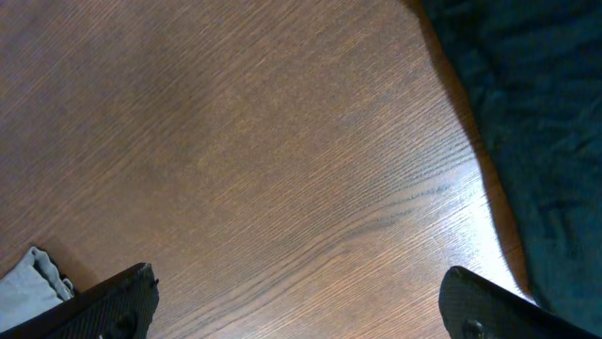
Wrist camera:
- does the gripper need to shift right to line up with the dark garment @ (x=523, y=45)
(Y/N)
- Y
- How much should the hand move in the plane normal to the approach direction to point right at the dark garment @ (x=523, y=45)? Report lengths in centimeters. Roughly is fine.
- Shift 15 centimeters to the right and 6 centimeters up.
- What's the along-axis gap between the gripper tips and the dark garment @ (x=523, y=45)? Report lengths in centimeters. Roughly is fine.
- Around 15 centimeters to go.
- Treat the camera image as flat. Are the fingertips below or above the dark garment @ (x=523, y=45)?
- In the camera image, the fingertips are below the dark garment @ (x=523, y=45).
